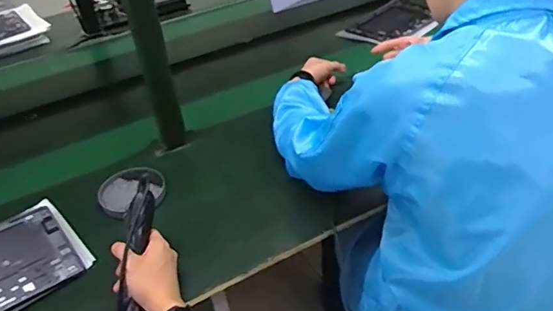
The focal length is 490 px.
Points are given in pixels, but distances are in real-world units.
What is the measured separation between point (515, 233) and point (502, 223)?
0.021 m

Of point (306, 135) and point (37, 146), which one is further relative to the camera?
point (37, 146)

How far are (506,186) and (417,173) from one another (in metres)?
0.105

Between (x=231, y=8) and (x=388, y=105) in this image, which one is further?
(x=231, y=8)

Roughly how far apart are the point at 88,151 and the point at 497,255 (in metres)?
0.790

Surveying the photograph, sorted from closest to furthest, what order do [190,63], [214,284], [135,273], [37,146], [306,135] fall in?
1. [135,273]
2. [214,284]
3. [306,135]
4. [37,146]
5. [190,63]

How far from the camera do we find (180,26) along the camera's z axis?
1.559m

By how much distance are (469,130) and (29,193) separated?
2.585ft

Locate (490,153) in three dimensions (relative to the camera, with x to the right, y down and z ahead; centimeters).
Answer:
(25.2, -0.2, 57.4)

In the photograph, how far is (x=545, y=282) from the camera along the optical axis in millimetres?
655

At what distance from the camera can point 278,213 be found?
839 millimetres

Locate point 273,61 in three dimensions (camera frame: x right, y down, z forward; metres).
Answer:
(-0.007, -0.258, 1.359)

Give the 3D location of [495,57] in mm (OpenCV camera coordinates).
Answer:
(254, -113, 566)

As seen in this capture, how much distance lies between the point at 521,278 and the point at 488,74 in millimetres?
274

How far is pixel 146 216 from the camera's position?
0.720 meters

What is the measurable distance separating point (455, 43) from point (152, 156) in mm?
598

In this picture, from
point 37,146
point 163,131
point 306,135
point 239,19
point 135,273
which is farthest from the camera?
point 239,19

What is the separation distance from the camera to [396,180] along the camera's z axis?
65.3cm

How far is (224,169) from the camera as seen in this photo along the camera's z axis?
93.2 cm

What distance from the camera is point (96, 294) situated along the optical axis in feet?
2.353

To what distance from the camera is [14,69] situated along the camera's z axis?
53.81 inches

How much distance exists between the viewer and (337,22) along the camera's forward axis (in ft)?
4.719

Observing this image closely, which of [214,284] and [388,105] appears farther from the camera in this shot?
[214,284]
